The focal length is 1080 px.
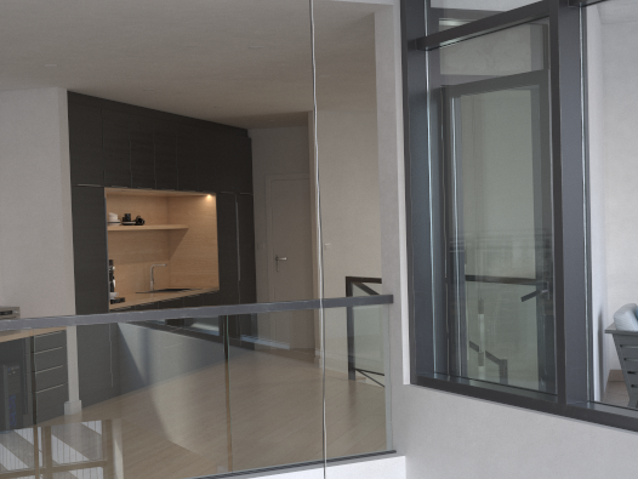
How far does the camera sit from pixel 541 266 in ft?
17.0

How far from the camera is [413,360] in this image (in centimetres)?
598

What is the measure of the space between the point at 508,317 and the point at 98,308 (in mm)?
4869

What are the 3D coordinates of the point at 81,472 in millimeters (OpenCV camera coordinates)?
(-1166, 1145, 5228)

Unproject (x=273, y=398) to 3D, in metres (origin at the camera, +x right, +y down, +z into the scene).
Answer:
(-0.24, 0.85, 5.73)

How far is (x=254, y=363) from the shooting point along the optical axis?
5671 millimetres

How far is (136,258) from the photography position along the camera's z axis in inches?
448

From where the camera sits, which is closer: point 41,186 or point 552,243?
point 552,243

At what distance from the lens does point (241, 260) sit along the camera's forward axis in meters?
12.7

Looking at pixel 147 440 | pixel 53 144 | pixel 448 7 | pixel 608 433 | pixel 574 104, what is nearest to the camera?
pixel 608 433

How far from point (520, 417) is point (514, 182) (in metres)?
1.15

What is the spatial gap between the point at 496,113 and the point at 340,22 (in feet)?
4.56

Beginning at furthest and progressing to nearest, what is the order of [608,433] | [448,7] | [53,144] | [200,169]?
[200,169] → [53,144] → [448,7] → [608,433]

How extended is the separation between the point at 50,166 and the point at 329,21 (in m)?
3.41

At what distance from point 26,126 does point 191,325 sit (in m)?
4.05

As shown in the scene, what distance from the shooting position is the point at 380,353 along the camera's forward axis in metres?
6.04

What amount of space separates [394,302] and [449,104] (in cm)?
113

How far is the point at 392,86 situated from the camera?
236 inches

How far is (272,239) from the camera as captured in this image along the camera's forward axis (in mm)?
13129

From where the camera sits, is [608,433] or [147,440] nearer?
[608,433]

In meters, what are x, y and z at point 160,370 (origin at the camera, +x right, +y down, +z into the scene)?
(-0.80, 0.67, 5.42)

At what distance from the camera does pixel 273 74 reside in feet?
27.9

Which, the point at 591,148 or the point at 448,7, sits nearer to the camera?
the point at 591,148
